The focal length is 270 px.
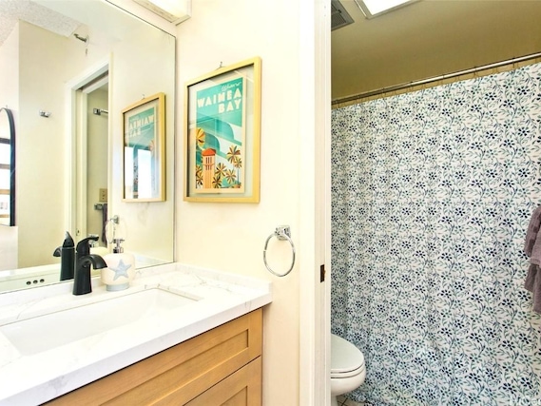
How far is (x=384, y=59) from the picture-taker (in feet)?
6.88

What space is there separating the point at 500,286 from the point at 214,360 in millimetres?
1369

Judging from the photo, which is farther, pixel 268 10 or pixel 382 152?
pixel 382 152

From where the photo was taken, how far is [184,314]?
80cm

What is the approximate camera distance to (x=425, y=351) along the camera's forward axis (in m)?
1.45

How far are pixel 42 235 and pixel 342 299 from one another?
62.6 inches

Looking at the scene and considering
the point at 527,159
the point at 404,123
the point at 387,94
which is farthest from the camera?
the point at 387,94

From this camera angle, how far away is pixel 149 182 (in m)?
1.36

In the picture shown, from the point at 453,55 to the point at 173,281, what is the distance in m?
2.47

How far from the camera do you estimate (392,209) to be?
1.56 m

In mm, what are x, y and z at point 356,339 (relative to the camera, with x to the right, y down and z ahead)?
(550, 875, 1686)

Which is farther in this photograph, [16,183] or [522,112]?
[522,112]

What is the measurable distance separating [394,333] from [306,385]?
903 mm

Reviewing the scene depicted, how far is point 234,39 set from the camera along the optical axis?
3.78 ft

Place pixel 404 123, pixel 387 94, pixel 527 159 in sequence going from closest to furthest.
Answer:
pixel 527 159 < pixel 404 123 < pixel 387 94

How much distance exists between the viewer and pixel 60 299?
95 centimetres

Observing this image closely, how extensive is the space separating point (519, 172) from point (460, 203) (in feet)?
0.91

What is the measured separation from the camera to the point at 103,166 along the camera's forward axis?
3.97 ft

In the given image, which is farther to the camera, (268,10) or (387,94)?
(387,94)

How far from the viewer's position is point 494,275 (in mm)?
1268

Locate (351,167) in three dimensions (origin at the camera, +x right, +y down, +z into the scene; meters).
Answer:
(0.53, -0.23, 1.70)

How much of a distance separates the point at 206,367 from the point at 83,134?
103 cm

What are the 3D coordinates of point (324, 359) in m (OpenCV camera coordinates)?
(0.20, 0.56, 0.95)
